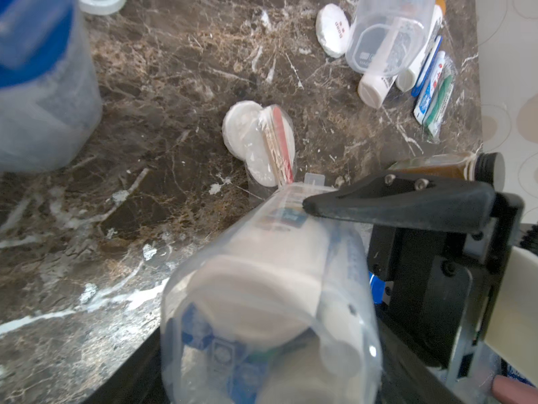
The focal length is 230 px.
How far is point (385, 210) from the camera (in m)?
0.101
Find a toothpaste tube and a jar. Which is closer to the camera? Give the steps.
Toothpaste tube: pixel (426, 94), depth ≈ 33.5 cm
Jar: pixel (466, 166), depth ≈ 23.4 cm
Compare the depths: 23.4 < 33.5
Closer: jar
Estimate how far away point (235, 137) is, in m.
0.178
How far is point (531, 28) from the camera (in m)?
0.443
